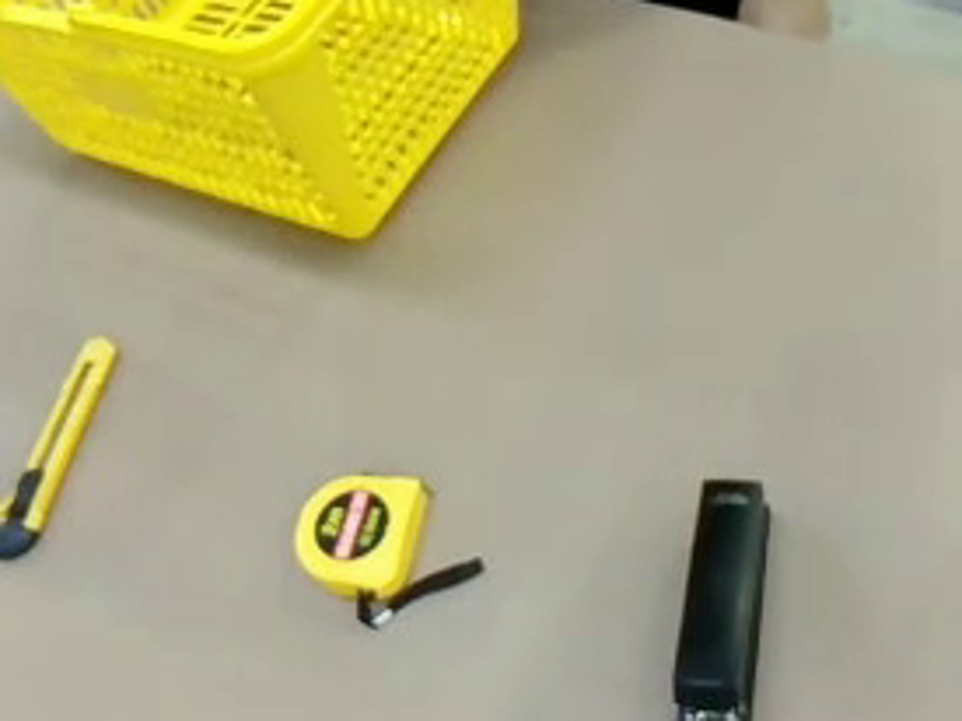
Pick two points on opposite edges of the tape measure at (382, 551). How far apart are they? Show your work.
Physical size ≈ 7.2 cm
Opposite edges: (331, 480), (414, 596)
Apparent size = √((414 − 331)² + (596 − 480)²) = 143 px
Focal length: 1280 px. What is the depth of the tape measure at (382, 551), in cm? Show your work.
Distance = focal length × physical size ÷ apparent size = 1280 × 7.2 ÷ 143 = 64.4 cm
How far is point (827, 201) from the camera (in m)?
0.687
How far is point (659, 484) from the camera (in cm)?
61.6
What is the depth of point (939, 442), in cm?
59.8
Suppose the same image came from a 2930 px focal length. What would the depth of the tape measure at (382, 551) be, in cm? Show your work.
Distance = focal length × physical size ÷ apparent size = 2930 × 7.2 ÷ 143 = 147.5 cm
